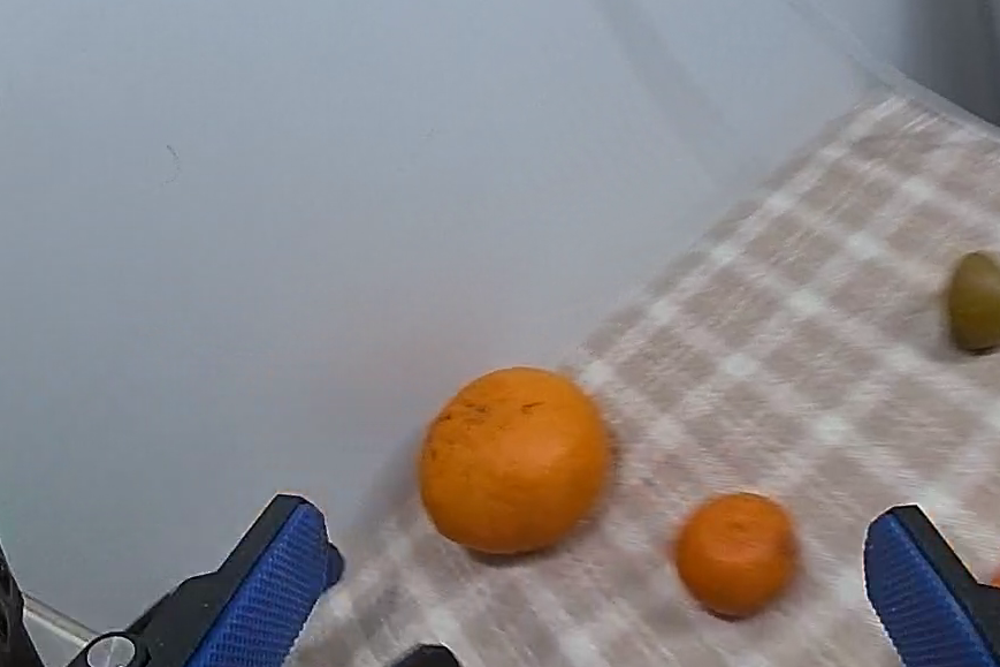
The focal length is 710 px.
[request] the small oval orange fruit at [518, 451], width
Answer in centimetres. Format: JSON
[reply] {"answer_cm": 6.8}
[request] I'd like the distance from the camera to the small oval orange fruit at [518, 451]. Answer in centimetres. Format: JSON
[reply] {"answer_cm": 23.3}
